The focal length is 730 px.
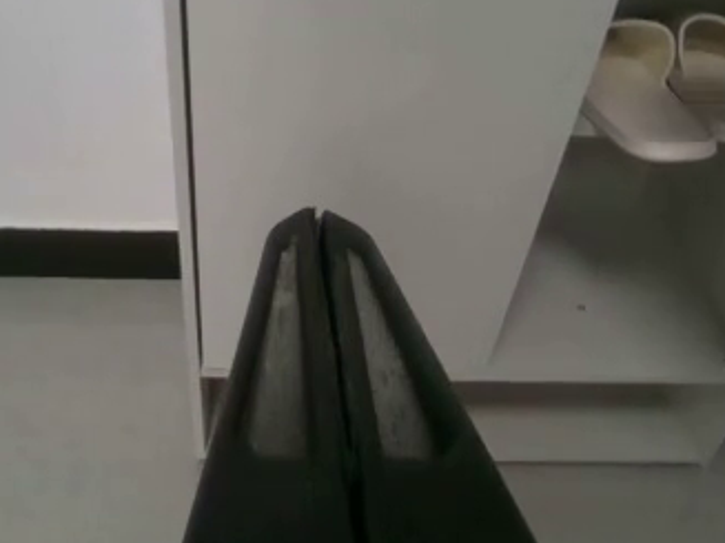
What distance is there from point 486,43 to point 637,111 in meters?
0.16

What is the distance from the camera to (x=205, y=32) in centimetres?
33.7

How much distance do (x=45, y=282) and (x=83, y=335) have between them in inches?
3.33

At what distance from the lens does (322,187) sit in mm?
411

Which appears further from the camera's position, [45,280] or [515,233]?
[45,280]

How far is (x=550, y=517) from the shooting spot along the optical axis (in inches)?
24.14

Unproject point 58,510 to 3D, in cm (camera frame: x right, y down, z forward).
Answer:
(-24.0, 18.9, 54.9)

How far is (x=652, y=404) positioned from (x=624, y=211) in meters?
0.17

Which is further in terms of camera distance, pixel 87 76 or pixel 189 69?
pixel 87 76

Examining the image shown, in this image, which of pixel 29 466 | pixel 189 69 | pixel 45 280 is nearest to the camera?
pixel 189 69

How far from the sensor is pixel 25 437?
589 mm

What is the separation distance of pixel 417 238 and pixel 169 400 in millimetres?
308

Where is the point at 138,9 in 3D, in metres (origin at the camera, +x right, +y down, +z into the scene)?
(-0.180, -0.210, 0.565)

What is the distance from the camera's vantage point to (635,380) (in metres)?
0.58

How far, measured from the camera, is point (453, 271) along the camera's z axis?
1.545 feet

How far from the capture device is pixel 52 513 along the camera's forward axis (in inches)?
21.53

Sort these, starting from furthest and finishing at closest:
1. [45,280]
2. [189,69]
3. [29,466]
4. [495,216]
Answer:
[45,280], [29,466], [495,216], [189,69]

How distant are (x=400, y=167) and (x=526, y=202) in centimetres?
8.3

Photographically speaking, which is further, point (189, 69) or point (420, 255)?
point (420, 255)

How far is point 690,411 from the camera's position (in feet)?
2.18

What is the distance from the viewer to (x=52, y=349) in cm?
65.7

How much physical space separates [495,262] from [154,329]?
14.17 inches

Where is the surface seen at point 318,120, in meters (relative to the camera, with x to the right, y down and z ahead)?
(-0.025, -0.079, 0.381)
